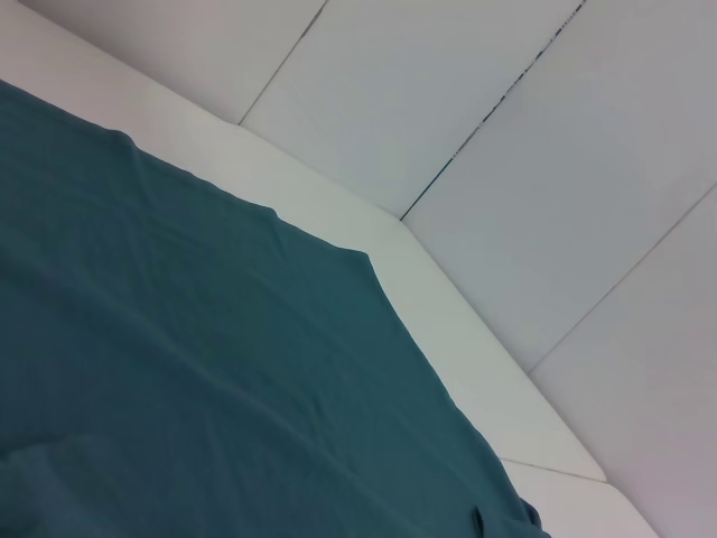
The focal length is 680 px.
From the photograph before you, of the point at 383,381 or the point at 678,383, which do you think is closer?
the point at 383,381

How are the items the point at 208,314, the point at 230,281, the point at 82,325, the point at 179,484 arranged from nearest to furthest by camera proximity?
1. the point at 179,484
2. the point at 82,325
3. the point at 208,314
4. the point at 230,281

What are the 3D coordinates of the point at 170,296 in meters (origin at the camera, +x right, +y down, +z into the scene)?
(-0.131, 0.017, 0.497)

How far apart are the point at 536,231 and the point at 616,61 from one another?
0.292 m

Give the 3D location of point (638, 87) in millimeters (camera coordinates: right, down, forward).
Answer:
(434, -282, 1045)

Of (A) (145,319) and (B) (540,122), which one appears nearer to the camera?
(A) (145,319)

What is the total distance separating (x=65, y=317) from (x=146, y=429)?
0.085 metres

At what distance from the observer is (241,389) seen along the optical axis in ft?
1.520

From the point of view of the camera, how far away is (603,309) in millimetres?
991

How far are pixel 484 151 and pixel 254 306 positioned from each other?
748 millimetres

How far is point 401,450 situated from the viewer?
1.808 feet

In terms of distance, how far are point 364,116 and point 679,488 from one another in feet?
2.283

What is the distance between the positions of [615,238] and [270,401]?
707 millimetres

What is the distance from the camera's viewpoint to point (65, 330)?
387 mm

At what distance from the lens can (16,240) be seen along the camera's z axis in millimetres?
421

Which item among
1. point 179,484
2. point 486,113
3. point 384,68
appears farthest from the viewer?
point 486,113

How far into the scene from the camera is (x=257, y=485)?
393mm

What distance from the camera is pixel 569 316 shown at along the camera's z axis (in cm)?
102.2

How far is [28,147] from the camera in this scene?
52.7 centimetres

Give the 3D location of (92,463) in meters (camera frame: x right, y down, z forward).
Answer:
(-0.120, 0.088, 0.320)

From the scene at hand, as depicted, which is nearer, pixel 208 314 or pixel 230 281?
pixel 208 314

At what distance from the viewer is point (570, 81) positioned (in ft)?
3.702

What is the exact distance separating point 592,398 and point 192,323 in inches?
26.39
